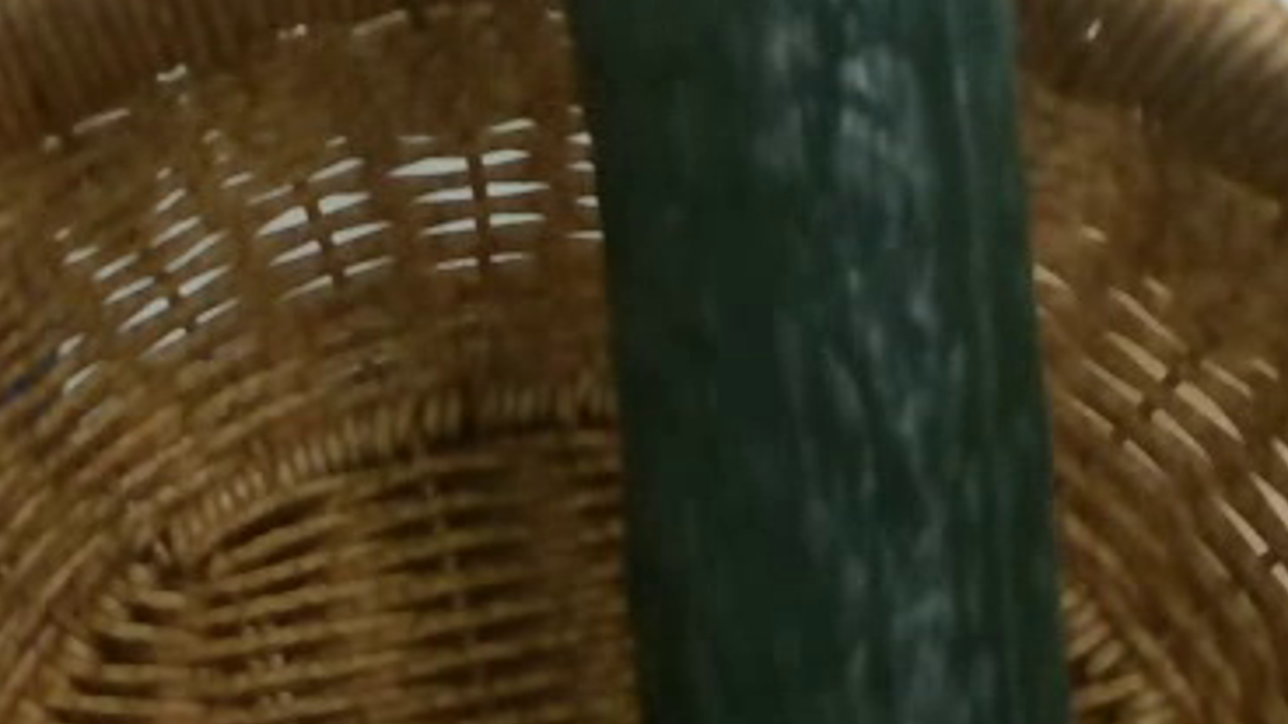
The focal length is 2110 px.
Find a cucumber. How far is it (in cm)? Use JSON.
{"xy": [792, 8], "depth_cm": 18.1}
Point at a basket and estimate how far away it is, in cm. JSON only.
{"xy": [82, 445], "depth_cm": 29.3}
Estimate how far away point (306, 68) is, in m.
0.259
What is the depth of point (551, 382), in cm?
28.8
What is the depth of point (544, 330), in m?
0.286
